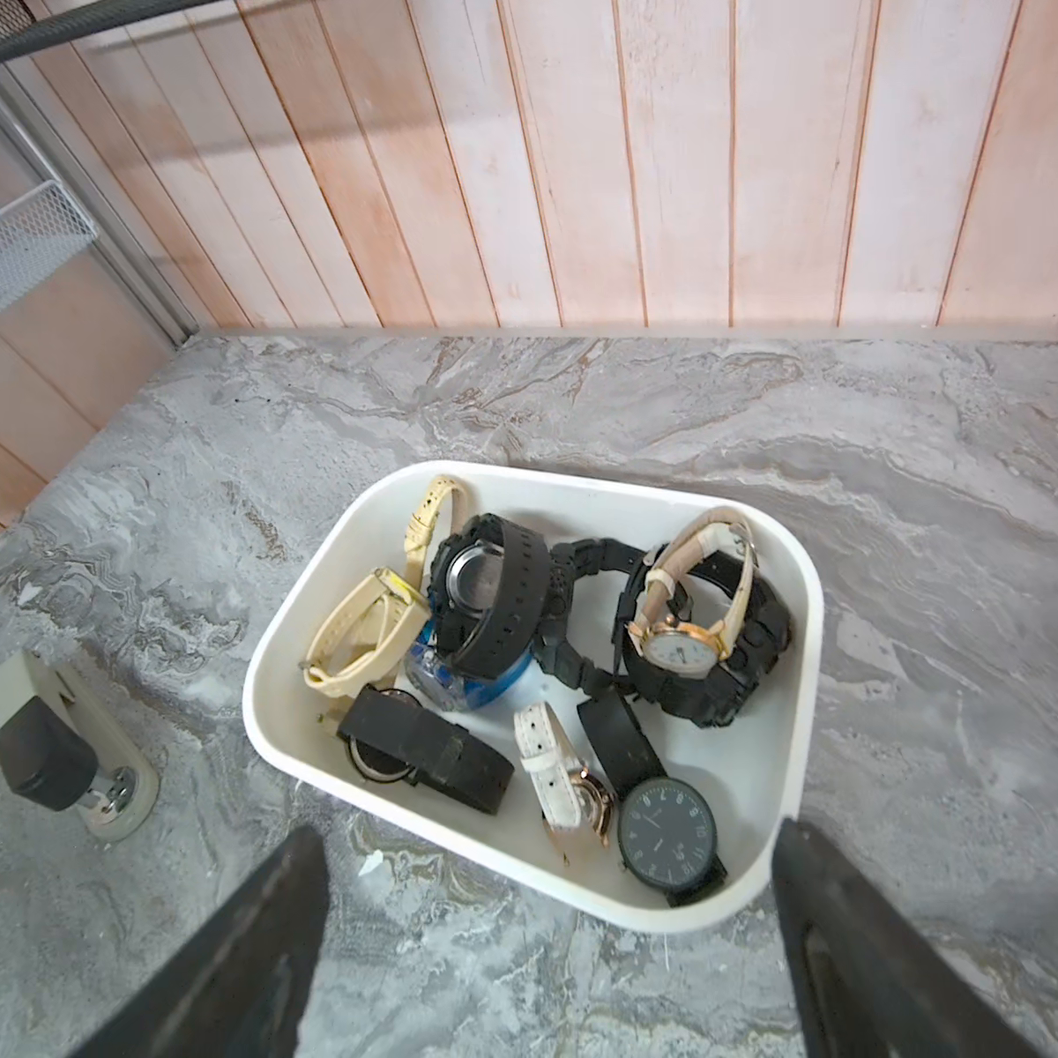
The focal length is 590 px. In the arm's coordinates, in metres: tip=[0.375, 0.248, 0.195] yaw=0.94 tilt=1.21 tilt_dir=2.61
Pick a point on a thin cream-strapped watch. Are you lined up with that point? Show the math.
Thin cream-strapped watch: pixel (676, 644)
Where the gripper would land, going straight down: (682, 994)
Error right in the image ~ 0.018 m
Error up in the image ~ 0.099 m
Image right, in the arm's axes = (cos(yaw), sin(yaw)) = (cos(0.94), sin(0.94)) = (0.590, 0.808)
Image up, in the arm's axes = (-sin(yaw), cos(yaw)) = (-0.808, 0.590)
Move = error right * image right + error up * image up = 0.018 * (0.590, 0.808) + 0.099 * (-0.808, 0.590) = (-0.069, 0.073) m
Target = tip + move = (0.375, 0.248) + (-0.069, 0.073) = (0.306, 0.321) m
Length of the move = sqrt((-0.069)**2 + 0.073**2) = 0.100 m
Lined up (within 0.02 m)? 0.100 >= 0.02, so no
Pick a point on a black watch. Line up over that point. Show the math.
Black watch: pixel (706, 699)
Where the gripper would land, going straight down: (682, 994)
Error right in the image ~ 0.027 m
Error up in the image ~ 0.087 m
Image right, in the arm's axes = (cos(yaw), sin(yaw)) = (cos(0.94), sin(0.94)) = (0.590, 0.808)
Image up, in the arm's axes = (-sin(yaw), cos(yaw)) = (-0.808, 0.590)
Move = error right * image right + error up * image up = 0.027 * (0.590, 0.808) + 0.087 * (-0.808, 0.590) = (-0.054, 0.073) m
Target = tip + move = (0.375, 0.248) + (-0.054, 0.073) = (0.321, 0.321) m
Length of the move = sqrt((-0.054)**2 + 0.073**2) = 0.091 m
Lined up before the move (within 0.02 m)? 0.091 >= 0.02, so no
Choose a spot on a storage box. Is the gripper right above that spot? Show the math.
Storage box: pixel (741, 762)
Where the gripper would land, going straight down: (682, 994)
Error right in the image ~ 0.038 m
Error up in the image ~ 0.076 m
Image right, in the arm's axes = (cos(yaw), sin(yaw)) = (cos(0.94), sin(0.94)) = (0.590, 0.808)
Image up, in the arm's axes = (-sin(yaw), cos(yaw)) = (-0.808, 0.590)
Move = error right * image right + error up * image up = 0.038 * (0.590, 0.808) + 0.076 * (-0.808, 0.590) = (-0.039, 0.076) m
Target = tip + move = (0.375, 0.248) + (-0.039, 0.076) = (0.336, 0.324) m
Length of the move = sqrt((-0.039)**2 + 0.076**2) = 0.085 m
Lined up (within 0.02 m)? 0.085 >= 0.02, so no
